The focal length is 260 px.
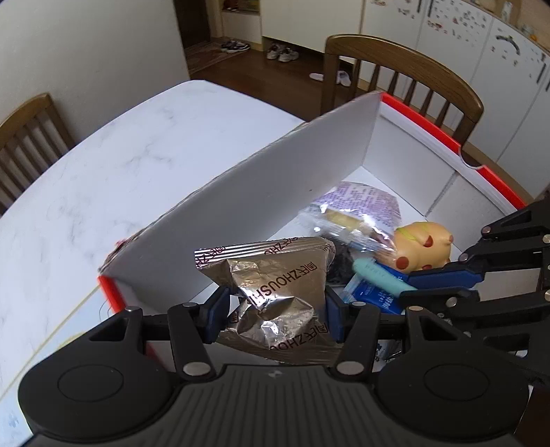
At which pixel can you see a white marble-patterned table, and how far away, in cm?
(119, 153), 33.7 cm

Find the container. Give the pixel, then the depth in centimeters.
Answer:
(241, 199), 18.6 centimeters

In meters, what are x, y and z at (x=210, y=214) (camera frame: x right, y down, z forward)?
(-0.043, -0.006, 0.172)

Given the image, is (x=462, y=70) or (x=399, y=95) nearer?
(x=462, y=70)

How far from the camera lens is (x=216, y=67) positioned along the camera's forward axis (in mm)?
2037

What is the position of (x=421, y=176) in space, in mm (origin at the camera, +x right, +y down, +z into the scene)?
(151, -49, 238)

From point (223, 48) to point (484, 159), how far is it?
248.7 cm

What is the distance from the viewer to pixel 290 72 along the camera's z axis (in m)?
1.932

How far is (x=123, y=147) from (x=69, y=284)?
22.0cm

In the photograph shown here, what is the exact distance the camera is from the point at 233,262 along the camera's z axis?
5.53 inches

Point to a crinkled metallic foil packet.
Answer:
(272, 293)

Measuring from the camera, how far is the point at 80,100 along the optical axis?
0.730 m

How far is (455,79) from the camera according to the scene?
44.6 cm

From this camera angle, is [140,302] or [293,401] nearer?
[293,401]

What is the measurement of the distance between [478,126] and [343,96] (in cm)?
98.8

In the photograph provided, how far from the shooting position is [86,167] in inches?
12.92

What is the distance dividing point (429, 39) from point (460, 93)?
1.130m

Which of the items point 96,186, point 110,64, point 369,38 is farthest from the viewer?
point 110,64

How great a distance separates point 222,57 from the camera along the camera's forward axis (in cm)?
210.5

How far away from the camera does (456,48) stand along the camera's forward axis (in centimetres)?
98.0
